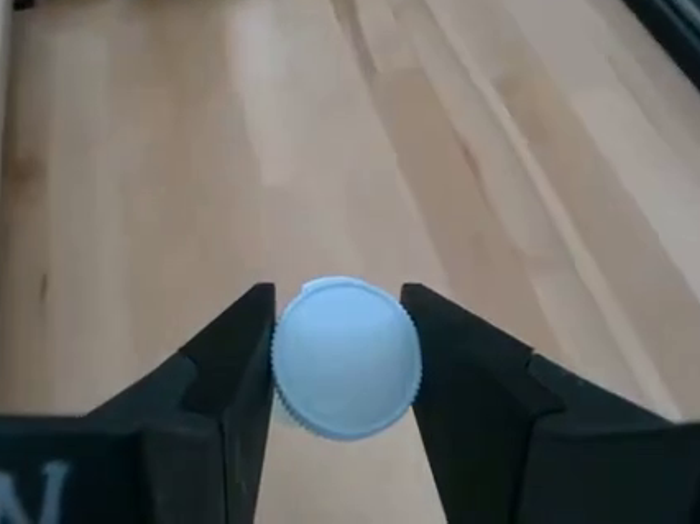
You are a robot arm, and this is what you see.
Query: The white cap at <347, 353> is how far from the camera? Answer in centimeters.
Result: ~8.8cm.
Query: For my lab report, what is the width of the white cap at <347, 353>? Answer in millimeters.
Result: ~26mm.
